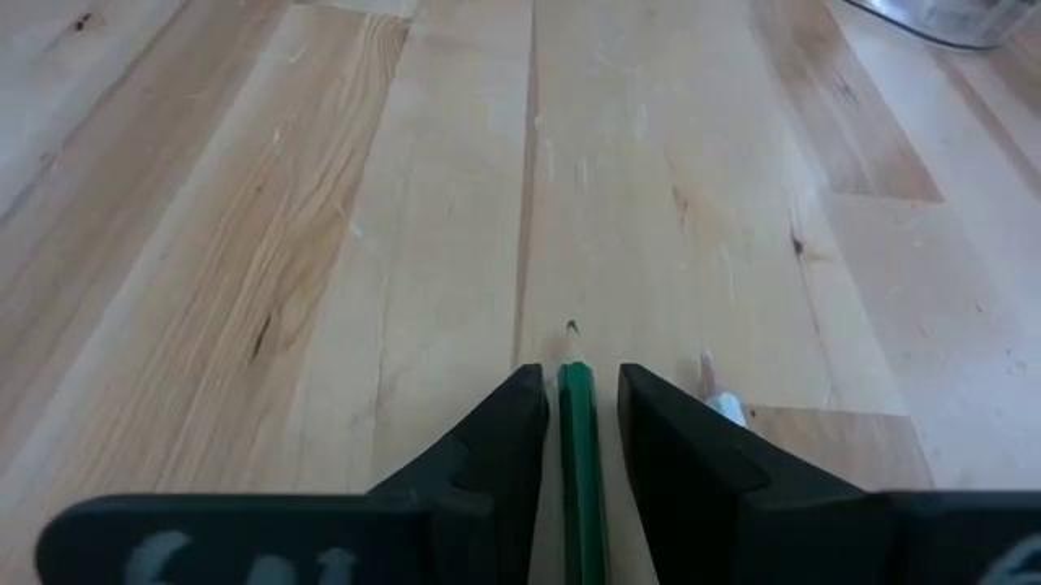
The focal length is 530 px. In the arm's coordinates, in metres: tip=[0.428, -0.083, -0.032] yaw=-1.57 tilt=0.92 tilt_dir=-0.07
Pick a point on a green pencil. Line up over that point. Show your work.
Green pencil: pixel (573, 439)
Going straight down, the gripper lands at: (574, 389)
Error right in the image: about -0.007 m
Error up in the image: about -0.021 m
Image right, in the arm's axes = (cos(yaw), sin(yaw)) = (cos(-1.57), sin(-1.57)) = (0.001, -1.000)
Image up, in the arm's axes = (-sin(yaw), cos(yaw)) = (1.000, 0.001)
Move = error right * image right + error up * image up = -0.007 * (0.001, -1.000) + (-0.021) * (1.000, 0.001) = (-0.021, 0.007) m
Target = tip + move = (0.428, -0.083) + (-0.021, 0.007) = (0.407, -0.076) m
Length of the move = sqrt((-0.021)^2 + 0.007^2) = 0.022 m
Lined up before the move (within 0.02 m)? 0.022 >= 0.02, so no
